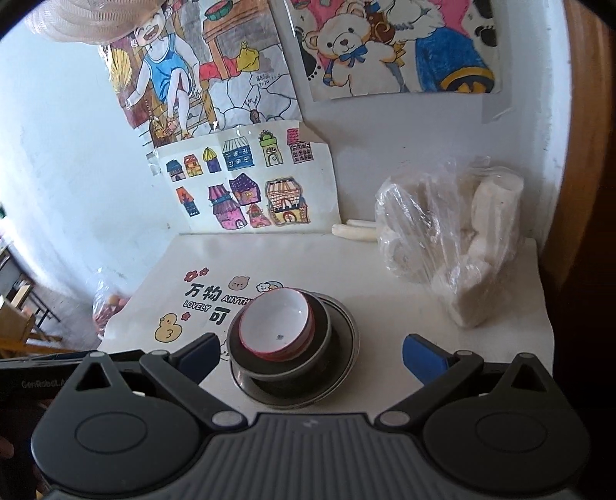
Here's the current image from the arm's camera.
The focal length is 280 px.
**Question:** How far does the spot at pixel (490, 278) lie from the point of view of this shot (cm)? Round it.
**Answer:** 27

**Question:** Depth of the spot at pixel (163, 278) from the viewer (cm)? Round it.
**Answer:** 56

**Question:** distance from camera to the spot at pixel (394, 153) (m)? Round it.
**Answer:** 0.38

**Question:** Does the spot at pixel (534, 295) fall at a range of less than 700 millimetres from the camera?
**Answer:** yes

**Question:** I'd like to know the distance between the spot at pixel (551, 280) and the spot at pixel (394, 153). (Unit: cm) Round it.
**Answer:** 30

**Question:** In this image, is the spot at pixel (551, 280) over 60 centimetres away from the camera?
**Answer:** no

